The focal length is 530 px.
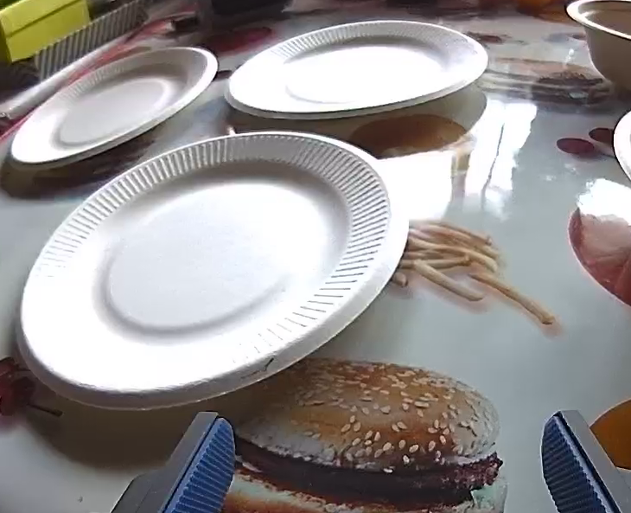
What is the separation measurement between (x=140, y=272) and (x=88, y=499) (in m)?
0.11

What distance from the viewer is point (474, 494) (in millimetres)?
130

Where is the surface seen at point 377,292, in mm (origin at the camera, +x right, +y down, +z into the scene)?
(21, 12, 181)

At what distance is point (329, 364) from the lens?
17.5 cm

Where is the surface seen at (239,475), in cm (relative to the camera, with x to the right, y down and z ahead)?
(-2.4, 6.4, 14.7)

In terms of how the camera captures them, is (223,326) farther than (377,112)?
No

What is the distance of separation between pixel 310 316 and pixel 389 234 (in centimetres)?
4.8

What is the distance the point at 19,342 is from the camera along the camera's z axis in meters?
0.20

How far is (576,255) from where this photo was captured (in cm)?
19.6

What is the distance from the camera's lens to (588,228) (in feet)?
0.68

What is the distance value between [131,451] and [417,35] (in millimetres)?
351

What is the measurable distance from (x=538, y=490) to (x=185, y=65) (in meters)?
0.39

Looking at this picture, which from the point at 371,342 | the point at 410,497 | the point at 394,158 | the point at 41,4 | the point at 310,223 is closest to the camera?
the point at 410,497

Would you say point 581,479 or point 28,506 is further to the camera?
point 28,506

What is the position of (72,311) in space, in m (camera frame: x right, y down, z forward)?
(-0.106, 0.022, 0.215)

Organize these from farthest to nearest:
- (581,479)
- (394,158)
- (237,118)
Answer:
1. (237,118)
2. (394,158)
3. (581,479)

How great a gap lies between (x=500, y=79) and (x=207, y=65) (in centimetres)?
21.3

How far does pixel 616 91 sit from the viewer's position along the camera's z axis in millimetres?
309

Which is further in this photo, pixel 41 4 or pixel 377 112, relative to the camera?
pixel 41 4

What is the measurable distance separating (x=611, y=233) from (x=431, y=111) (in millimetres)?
142

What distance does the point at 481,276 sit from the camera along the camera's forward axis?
19.5 cm

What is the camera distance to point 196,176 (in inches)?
11.04

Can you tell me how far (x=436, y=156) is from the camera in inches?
10.52
